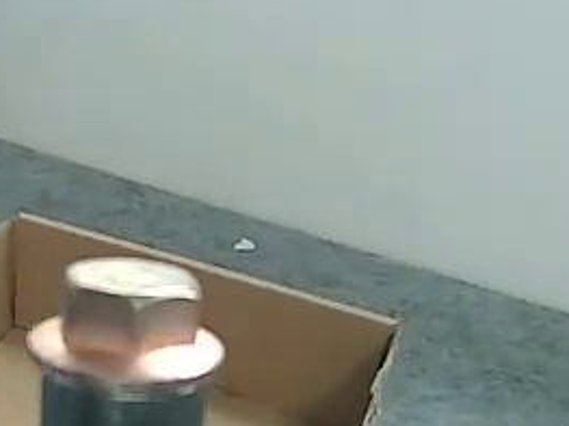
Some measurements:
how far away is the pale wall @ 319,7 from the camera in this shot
0.465 m.
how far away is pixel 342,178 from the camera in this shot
0.493 m.
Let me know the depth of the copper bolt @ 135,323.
0.098 m.
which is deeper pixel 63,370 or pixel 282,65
Pixel 282,65.
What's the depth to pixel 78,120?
0.534 m.
